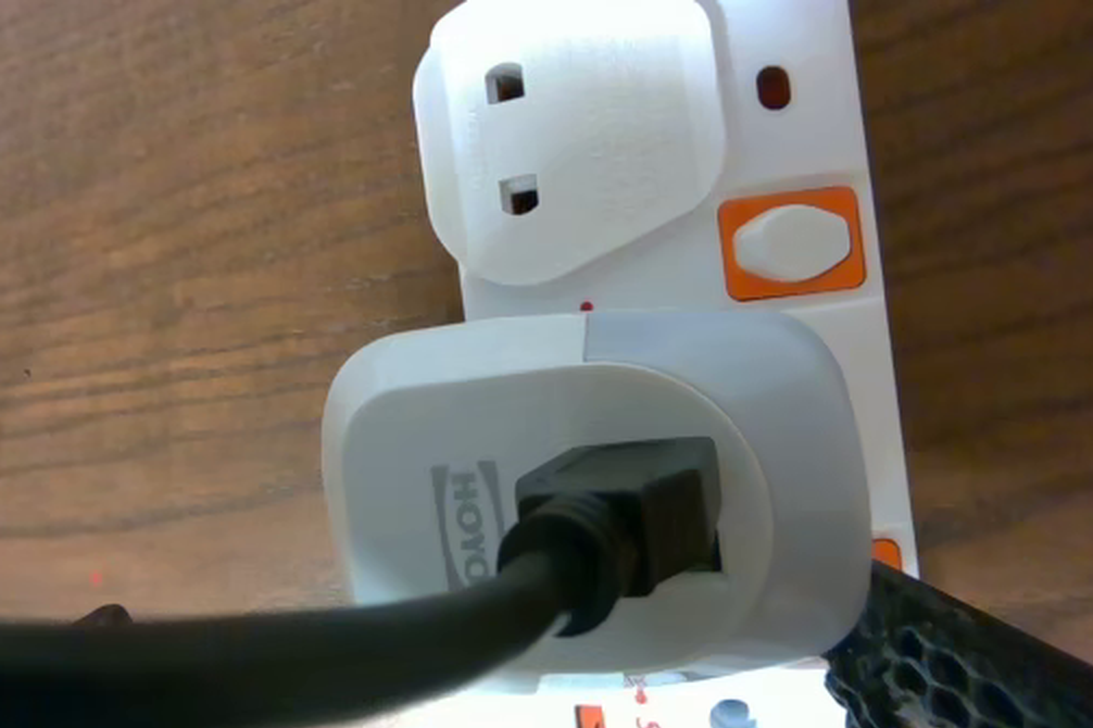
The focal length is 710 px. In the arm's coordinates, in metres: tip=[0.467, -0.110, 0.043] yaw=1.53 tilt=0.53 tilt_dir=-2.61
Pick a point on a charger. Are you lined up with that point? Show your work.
Charger: at (316, 650)
Going straight down, the gripper lands at: (538, 560)
Gap right in the picture ≈ 0.013 m, ignoring height (the point only appears left of the landing spot because of the viewpoint)
Gap up in the picture ≈ 0.023 m, ignoring height (the point only appears below the landing spot because of the viewpoint)
Picture right, in the arm's axes = (cos(yaw), sin(yaw)) = (cos(1.53), sin(1.53)) = (0.041, 0.999)
Picture up, in the arm's axes = (-sin(yaw), cos(yaw)) = (-0.999, 0.041)
Move = gap right * picture right + gap up * picture up = 0.013 * (0.041, 0.999) + 0.023 * (-0.999, 0.041) = (-0.022, 0.014) m
New position = tip + move = (0.467, -0.110) + (-0.022, 0.014) = (0.445, -0.096) m
Distance to move = sqrt((-0.022)^2 + 0.014^2) = 0.026 m
Lined up (within 0.02 m)? 0.026 >= 0.02, so no
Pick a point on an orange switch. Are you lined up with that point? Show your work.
Orange switch: at (794, 246)
Going straight down, the gripper lands at: (538, 560)
Gap right in the picture ≈ 0.044 m
Gap up in the picture ≈ 0.057 m
Picture right, in the arm's axes = (cos(yaw), sin(yaw)) = (cos(1.53), sin(1.53)) = (0.041, 0.999)
Picture up, in the arm's axes = (-sin(yaw), cos(yaw)) = (-0.999, 0.041)
Move = gap right * picture right + gap up * picture up = 0.044 * (0.041, 0.999) + 0.057 * (-0.999, 0.041) = (-0.055, 0.046) m
New position = tip + move = (0.467, -0.110) + (-0.055, 0.046) = (0.412, -0.064) m
Distance to move = sqrt((-0.055)^2 + 0.046^2) = 0.072 m
Lined up (within 0.02 m)? 0.072 >= 0.02, so no
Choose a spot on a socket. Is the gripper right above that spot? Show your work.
Socket: at (876, 413)
Going straight down, the gripper lands at: (538, 560)
Gap right in the picture ≈ 0.057 m
Gap up in the picture ≈ 0.031 m
Picture right, in the arm's axes = (cos(yaw), sin(yaw)) = (cos(1.53), sin(1.53)) = (0.041, 0.999)
Picture up, in the arm's axes = (-sin(yaw), cos(yaw)) = (-0.999, 0.041)
Move = gap right * picture right + gap up * picture up = 0.057 * (0.041, 0.999) + 0.031 * (-0.999, 0.041) = (-0.029, 0.058) m
New position = tip + move = (0.467, -0.110) + (-0.029, 0.058) = (0.438, -0.052) m
Distance to move = sqrt((-0.029)^2 + 0.058^2) = 0.065 m
Lined up (within 0.02 m)? 0.065 >= 0.02, so no
